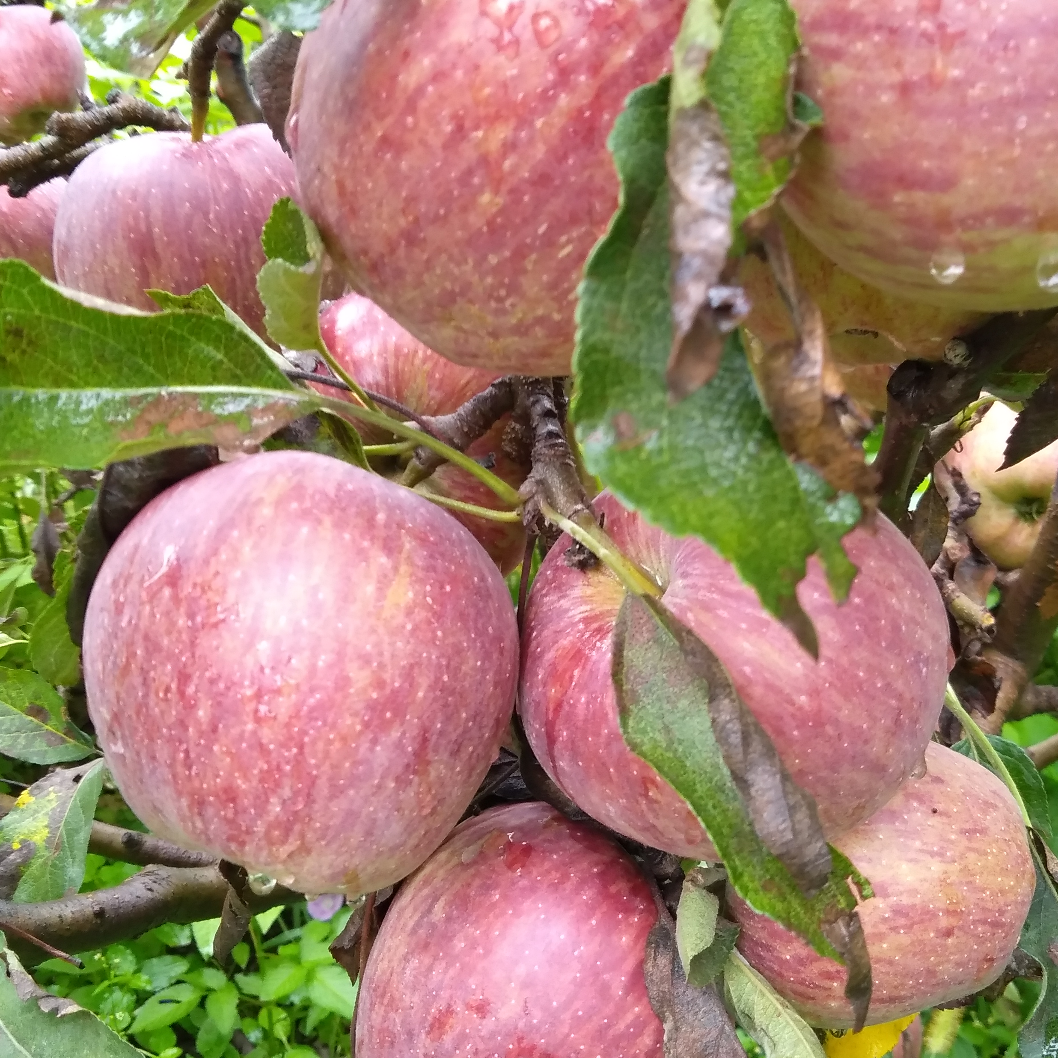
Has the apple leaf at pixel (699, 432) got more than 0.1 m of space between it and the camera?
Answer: Yes.
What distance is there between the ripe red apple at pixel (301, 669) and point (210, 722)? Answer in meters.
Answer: Approx. 0.020 m.
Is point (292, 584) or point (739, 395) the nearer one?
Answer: Point (739, 395).
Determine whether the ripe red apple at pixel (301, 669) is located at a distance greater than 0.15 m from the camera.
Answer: Yes.
